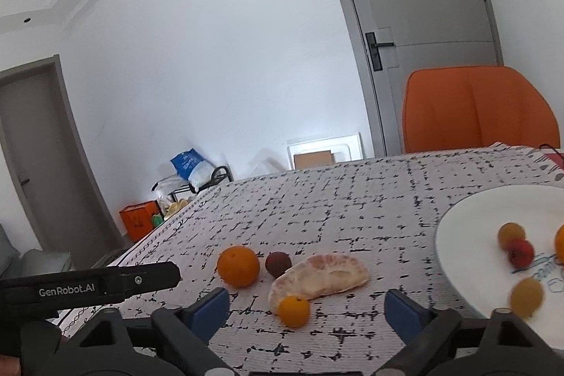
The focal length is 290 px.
Is the pixel column number of the white plate at [473, 218] higher than that of the image's centre column? Return JSON.
Answer: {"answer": "yes"}
Which side edge of the image, left or right, would the white plate at [473, 218] reach if pushed sideways along the longest route out? Return JSON.
Answer: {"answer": "left"}
